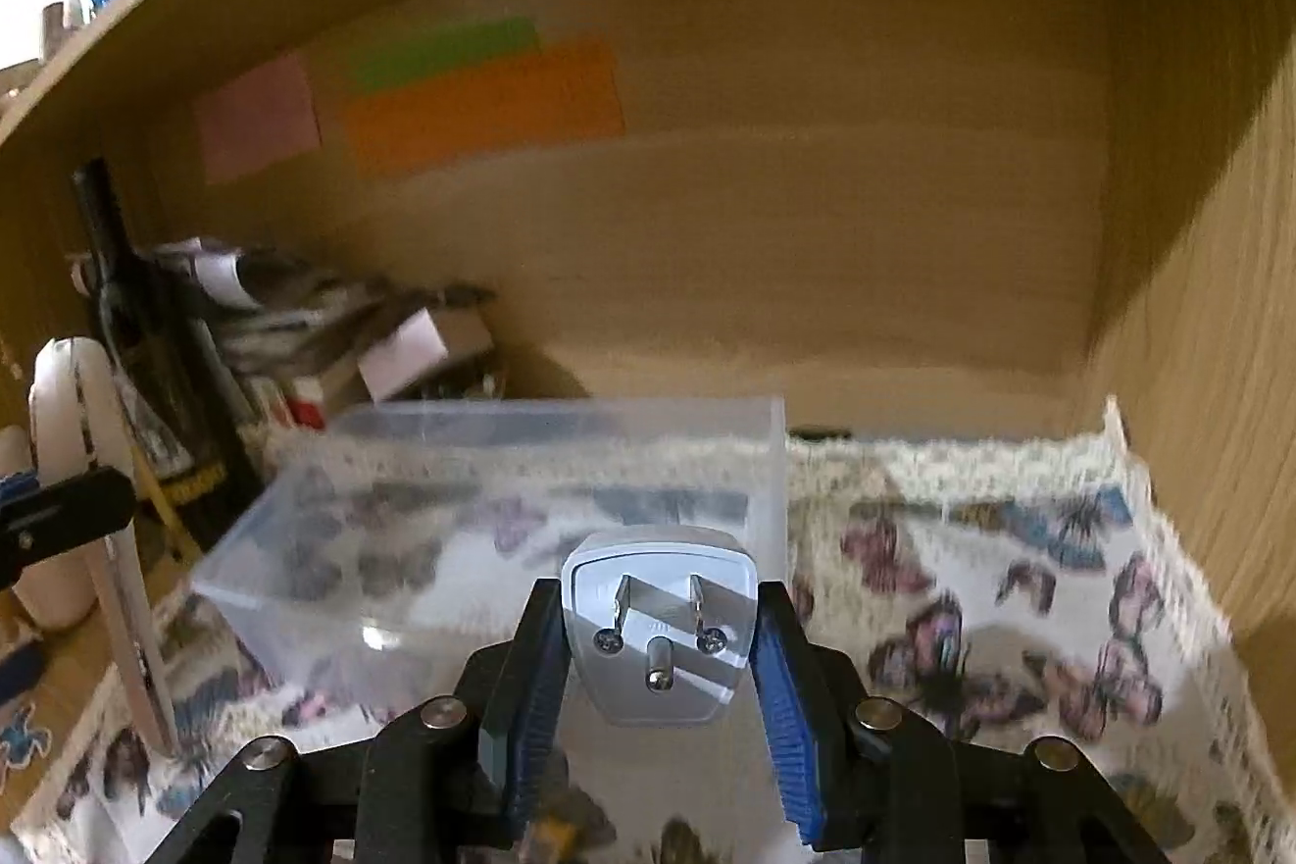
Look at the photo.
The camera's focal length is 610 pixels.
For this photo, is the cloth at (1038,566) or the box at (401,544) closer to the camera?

the cloth

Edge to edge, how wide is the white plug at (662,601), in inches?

1.4 inches

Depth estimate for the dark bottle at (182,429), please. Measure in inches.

12.2 inches

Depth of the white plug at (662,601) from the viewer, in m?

0.108 metres

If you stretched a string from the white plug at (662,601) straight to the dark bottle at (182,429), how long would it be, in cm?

37.4 centimetres

